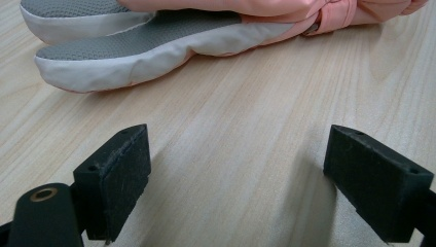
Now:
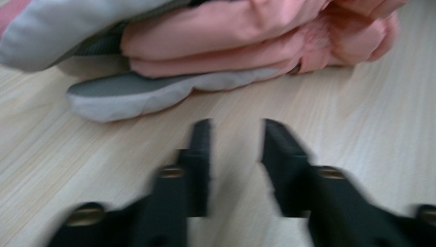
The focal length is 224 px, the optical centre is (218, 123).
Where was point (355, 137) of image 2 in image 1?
[396, 102]
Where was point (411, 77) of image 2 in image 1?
out of view
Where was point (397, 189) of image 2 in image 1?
out of view
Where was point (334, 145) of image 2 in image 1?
[372, 113]
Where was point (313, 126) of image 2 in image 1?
[343, 92]
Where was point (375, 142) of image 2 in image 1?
[422, 107]
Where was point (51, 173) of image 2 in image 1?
[38, 159]
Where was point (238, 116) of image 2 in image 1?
[253, 86]
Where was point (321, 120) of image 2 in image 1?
[352, 86]
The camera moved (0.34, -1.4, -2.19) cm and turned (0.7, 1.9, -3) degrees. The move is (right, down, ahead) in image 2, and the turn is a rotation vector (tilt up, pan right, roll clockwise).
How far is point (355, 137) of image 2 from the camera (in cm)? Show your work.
Match in image 1: (396, 102)
Lens distortion: small
Without the rotation = (396, 102) rotated by (-0.7, -1.9, 3) degrees = (385, 114)
Disparity in x = 385 − 355 = 30 px
Pixels from centre = 385 − 218 = 167 px
Depth = (focal length × move right − pixels from centre × move ahead) / disparity = (224 × 0.34 − 167 × (-2.19)) / 30 = (76.16 − (-365.73)) / 30 = 441.89 / 30 = 14.7 cm
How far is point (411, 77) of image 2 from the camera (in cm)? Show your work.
Match in image 1: out of view, so can't triangulate
Depth by eye ≈ 17.7 cm
